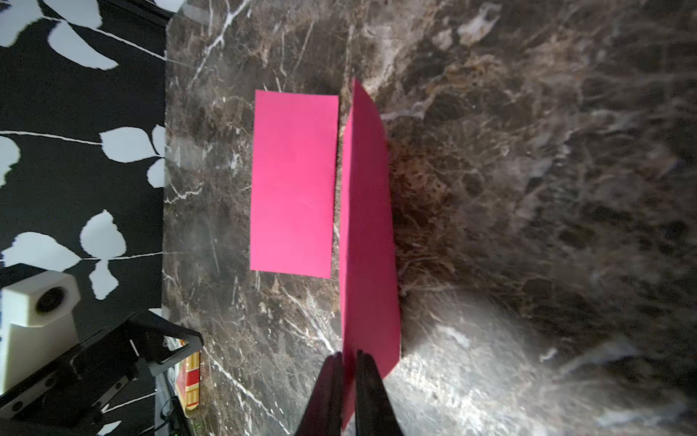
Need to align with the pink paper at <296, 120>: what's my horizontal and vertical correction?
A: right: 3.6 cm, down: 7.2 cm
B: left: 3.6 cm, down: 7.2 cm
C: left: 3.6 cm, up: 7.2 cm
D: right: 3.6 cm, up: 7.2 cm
C: left: 3.6 cm, up: 7.2 cm
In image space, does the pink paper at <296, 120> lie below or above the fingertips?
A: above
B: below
A: above
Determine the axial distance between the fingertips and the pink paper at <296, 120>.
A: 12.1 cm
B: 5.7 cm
A: 12.1 cm
